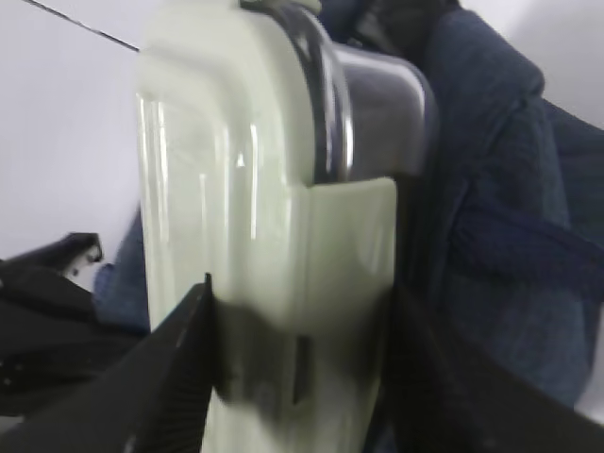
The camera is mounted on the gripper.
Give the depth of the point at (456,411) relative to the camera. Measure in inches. 2.6 in
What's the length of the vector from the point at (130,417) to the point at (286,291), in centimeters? 3.6 cm
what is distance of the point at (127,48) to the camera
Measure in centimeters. 57.2 cm
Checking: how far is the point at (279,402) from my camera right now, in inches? 3.9 in
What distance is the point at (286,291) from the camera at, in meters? 0.090 m
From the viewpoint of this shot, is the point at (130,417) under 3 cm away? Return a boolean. false
